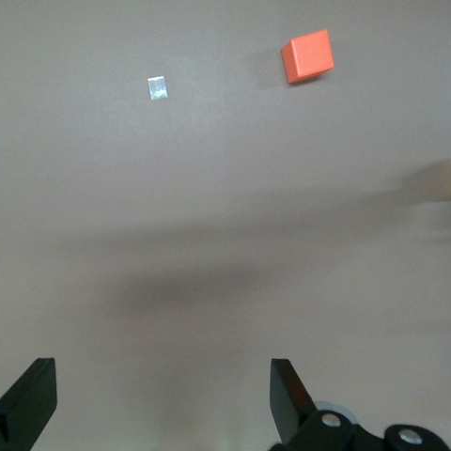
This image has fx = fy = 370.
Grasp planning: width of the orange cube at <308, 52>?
0.062 m
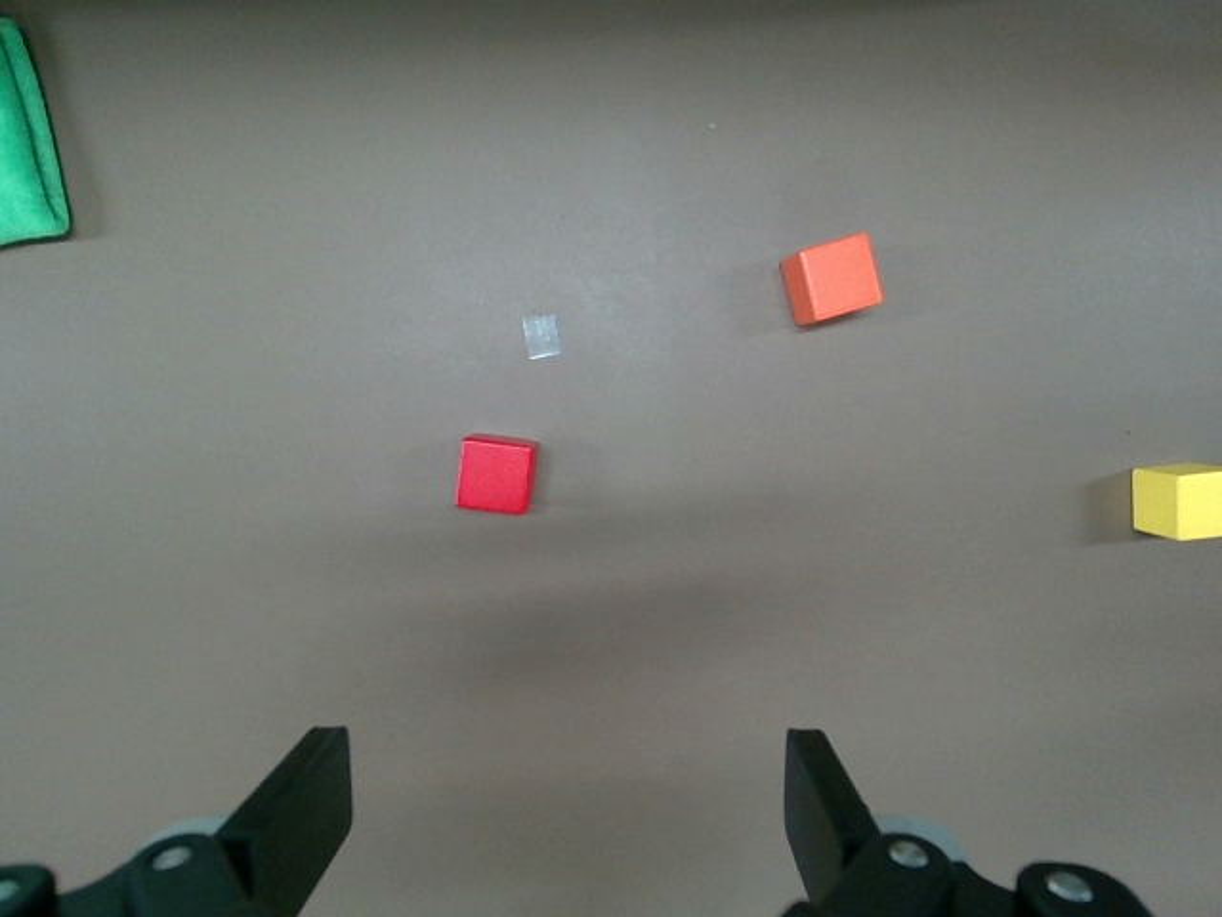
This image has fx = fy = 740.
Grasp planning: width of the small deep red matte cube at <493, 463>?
0.051 m
